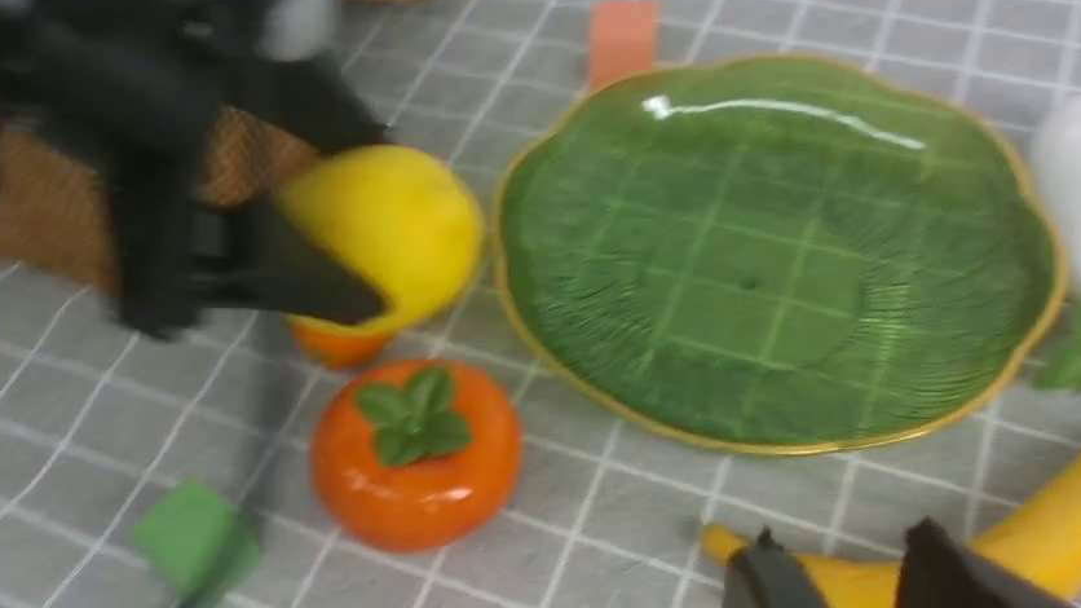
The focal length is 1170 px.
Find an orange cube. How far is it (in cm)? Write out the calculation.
Position in the image: (622, 38)
Edge pixels: (588, 44), (655, 46)
Span in pixels = √((655 - 588)² + (46 - 44)²) = 67 px
True span ≈ 3.6 cm
Depth = focal length · true span / span in pixels = 1170 · 3.6 / 67 = 62.9 cm
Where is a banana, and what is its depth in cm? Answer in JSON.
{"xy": [1062, 516], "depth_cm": 43.7}
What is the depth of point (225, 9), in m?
0.32
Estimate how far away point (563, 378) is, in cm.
54.4
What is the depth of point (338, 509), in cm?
47.0
